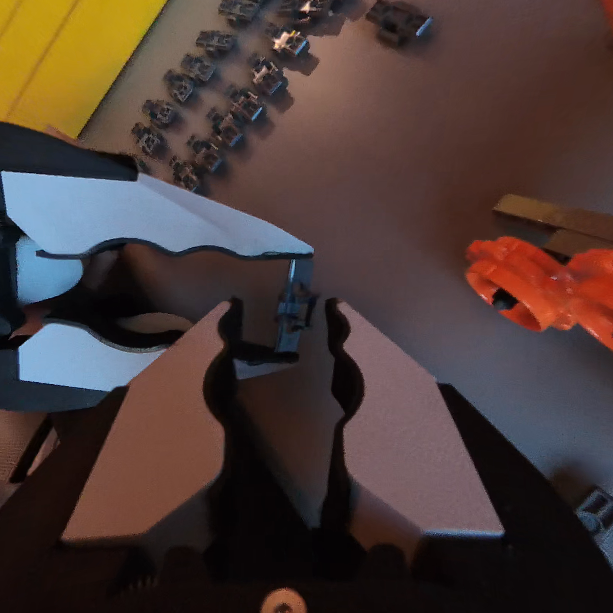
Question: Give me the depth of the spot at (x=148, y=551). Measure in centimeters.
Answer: Depth: 5.9 centimetres.

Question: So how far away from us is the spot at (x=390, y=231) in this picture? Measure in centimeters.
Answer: Its depth is about 18.5 centimetres.

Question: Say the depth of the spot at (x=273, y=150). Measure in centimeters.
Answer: The camera is 23.5 centimetres from the spot at (x=273, y=150).

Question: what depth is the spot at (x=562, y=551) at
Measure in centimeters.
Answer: Around 5.9 centimetres.

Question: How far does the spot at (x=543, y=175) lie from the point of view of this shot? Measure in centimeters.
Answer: About 16.2 centimetres from the camera.

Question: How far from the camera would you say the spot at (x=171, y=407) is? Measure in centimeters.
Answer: 8.5 centimetres or so.

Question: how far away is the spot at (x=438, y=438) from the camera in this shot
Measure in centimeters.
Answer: The camera is 7.9 centimetres from the spot at (x=438, y=438).

